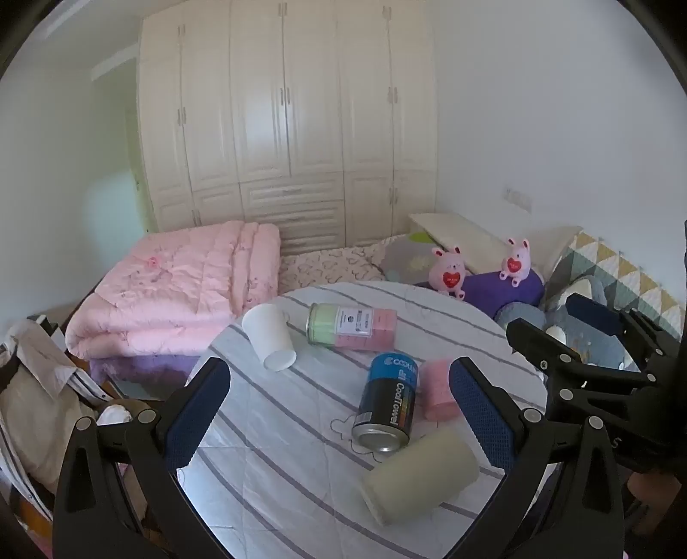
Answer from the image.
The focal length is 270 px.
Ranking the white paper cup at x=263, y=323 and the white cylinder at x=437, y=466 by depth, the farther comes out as the white paper cup.
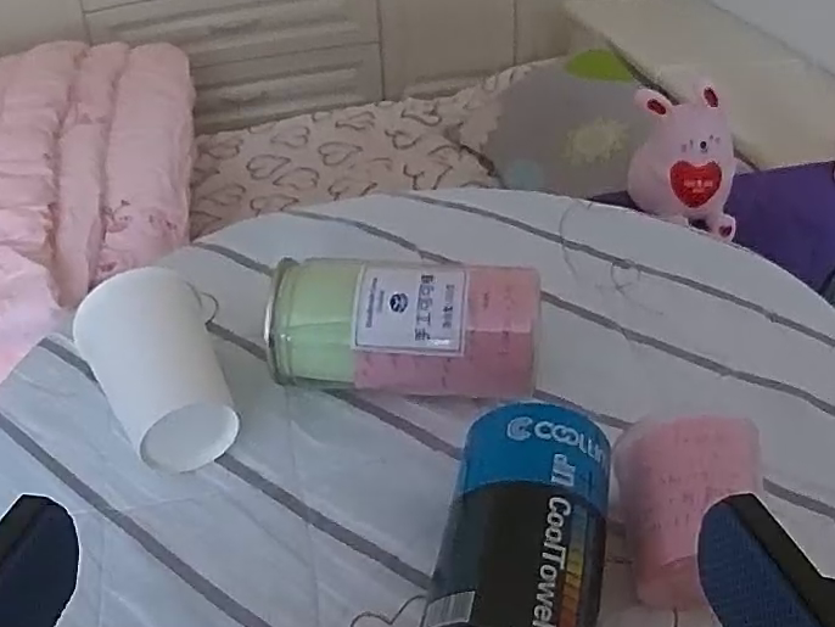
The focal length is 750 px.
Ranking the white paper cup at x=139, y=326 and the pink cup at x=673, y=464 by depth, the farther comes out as the white paper cup.
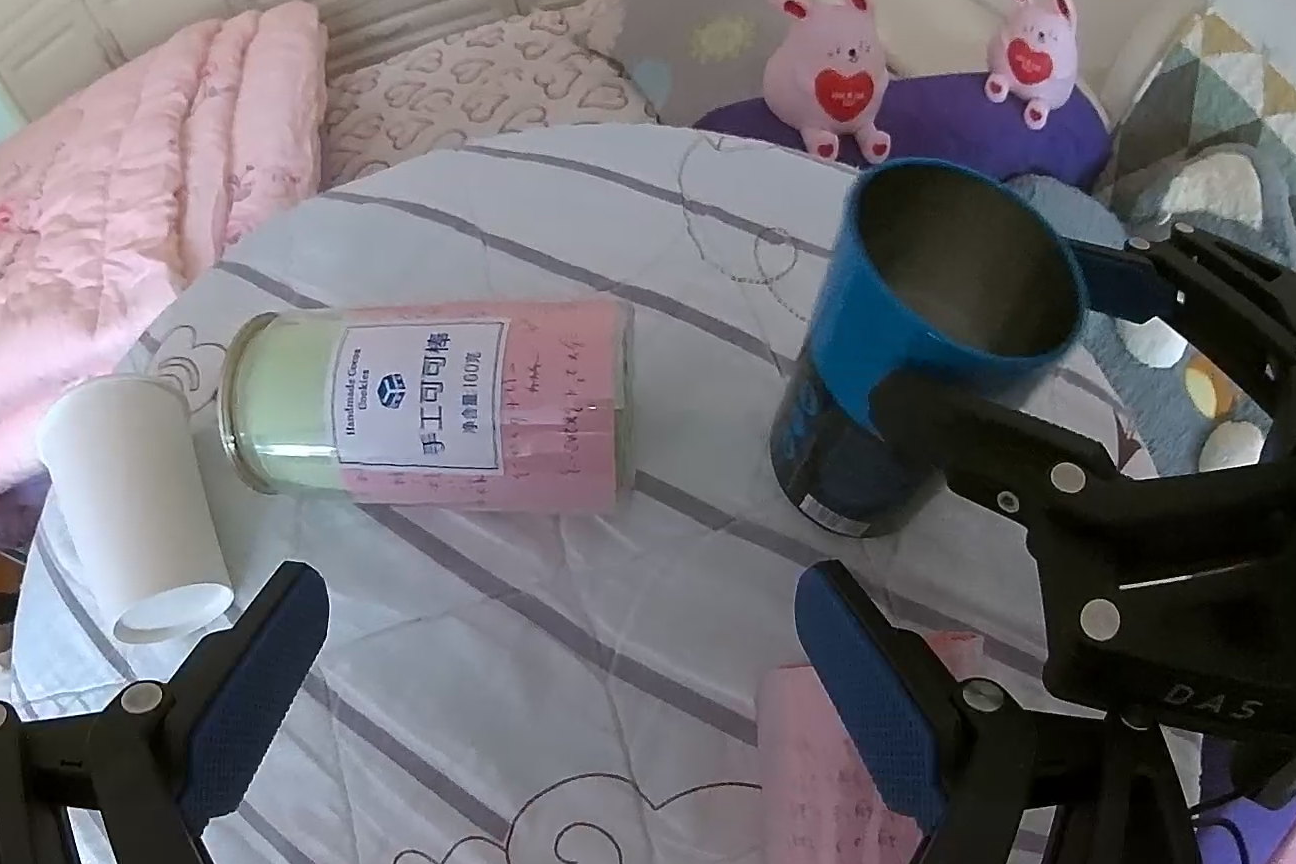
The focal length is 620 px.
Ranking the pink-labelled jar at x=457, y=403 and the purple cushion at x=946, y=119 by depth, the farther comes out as the purple cushion.
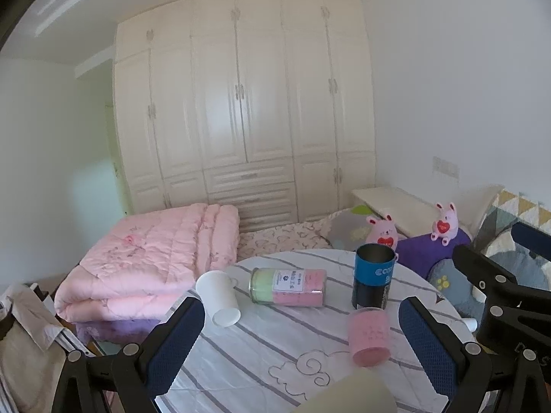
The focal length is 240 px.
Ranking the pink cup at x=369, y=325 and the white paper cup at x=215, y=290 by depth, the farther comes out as the white paper cup.
